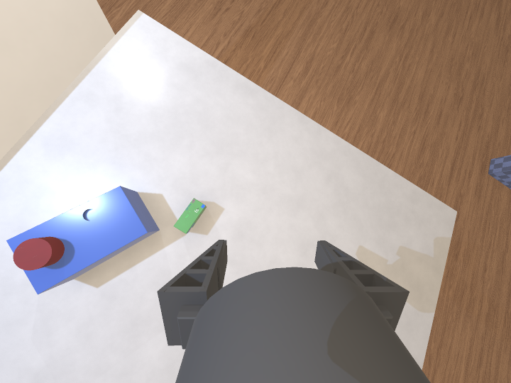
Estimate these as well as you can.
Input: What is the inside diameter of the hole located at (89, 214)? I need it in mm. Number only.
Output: 20
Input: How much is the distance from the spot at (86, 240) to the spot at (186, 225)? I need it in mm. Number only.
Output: 149
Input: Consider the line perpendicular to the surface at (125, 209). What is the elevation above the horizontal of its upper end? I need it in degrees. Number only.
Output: 90
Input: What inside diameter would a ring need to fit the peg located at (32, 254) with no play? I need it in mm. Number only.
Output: 44
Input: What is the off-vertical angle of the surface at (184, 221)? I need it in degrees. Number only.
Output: 90
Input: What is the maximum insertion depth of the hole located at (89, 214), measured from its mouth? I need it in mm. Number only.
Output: 5
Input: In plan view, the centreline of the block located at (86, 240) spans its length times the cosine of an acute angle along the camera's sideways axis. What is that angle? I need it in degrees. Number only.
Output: 32
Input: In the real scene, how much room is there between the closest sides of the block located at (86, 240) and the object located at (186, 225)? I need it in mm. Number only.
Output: 37
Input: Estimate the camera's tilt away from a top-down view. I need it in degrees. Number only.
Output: 15
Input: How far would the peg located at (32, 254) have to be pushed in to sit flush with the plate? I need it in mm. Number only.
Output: 23
